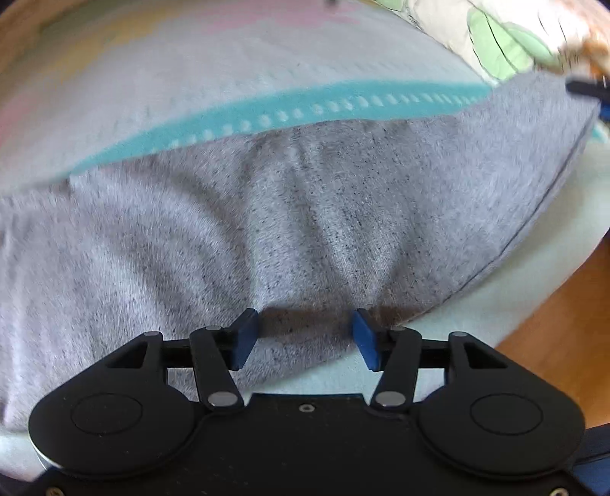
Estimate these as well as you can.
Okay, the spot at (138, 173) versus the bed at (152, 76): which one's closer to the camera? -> the spot at (138, 173)
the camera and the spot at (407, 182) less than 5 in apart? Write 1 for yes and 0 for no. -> 0
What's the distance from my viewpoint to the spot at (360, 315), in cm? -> 13.5 cm
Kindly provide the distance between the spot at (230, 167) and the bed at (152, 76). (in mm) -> 175 mm
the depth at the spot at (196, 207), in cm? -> 17.4 cm
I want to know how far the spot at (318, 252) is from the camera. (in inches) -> 6.5 in
